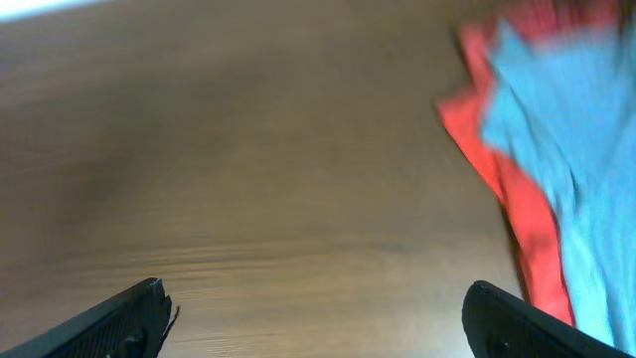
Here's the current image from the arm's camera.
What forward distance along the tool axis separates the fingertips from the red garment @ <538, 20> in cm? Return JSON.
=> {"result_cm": 34.7}
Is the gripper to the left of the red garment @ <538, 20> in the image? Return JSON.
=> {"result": true}
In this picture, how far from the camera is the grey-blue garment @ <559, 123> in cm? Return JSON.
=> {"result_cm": 33.5}
